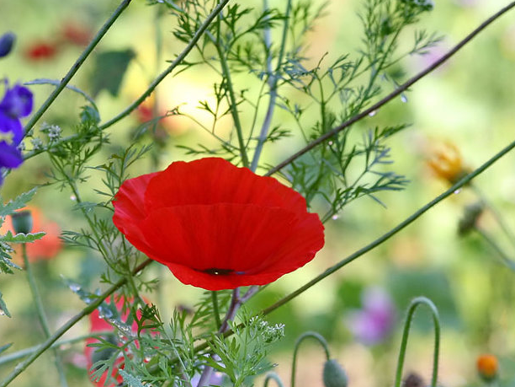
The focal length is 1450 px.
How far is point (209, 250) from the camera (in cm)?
47.3
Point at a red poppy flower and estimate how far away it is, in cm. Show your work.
Location: (218, 224)
Edge pixels: (114, 202), (324, 241)
Apparent size = sqrt((324 - 114)^2 + (241 - 202)^2) = 214 px
True size: about 7.0 cm
Distance = focal length * true size / apparent size = 1450 * 7.0 / 214 = 47.4 cm
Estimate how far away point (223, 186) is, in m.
0.488
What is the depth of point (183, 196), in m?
0.486
